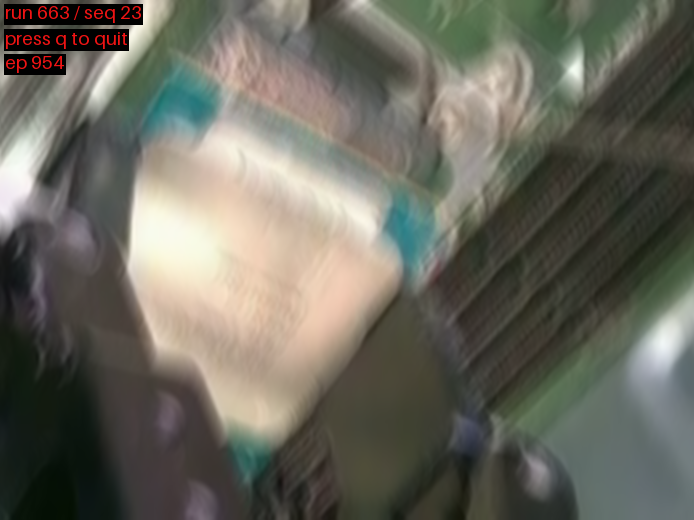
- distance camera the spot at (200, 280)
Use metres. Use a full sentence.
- Seen from the camera, the spot at (200, 280) lies at a depth of 0.149 metres.
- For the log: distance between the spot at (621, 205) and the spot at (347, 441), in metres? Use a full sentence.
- A string stretched from the spot at (621, 205) to the spot at (347, 441) would measure 0.104 metres.
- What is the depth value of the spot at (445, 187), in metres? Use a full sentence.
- The estimated depth of the spot at (445, 187) from the camera is 0.222 metres.
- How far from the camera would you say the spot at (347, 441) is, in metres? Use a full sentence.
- The spot at (347, 441) sits 0.150 metres from the camera.
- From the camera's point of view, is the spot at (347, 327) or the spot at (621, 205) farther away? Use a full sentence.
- From the camera's viewpoint, the farther of the spot at (621, 205) and the spot at (347, 327) is the spot at (621, 205).
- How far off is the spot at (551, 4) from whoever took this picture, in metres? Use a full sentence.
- From the lens, the spot at (551, 4) is about 0.211 metres away.
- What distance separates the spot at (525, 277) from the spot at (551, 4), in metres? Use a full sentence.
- The vector from the spot at (525, 277) to the spot at (551, 4) has a length of 0.057 metres.
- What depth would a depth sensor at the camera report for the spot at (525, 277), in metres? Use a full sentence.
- The distance between the camera and the spot at (525, 277) comes out to 0.232 metres.
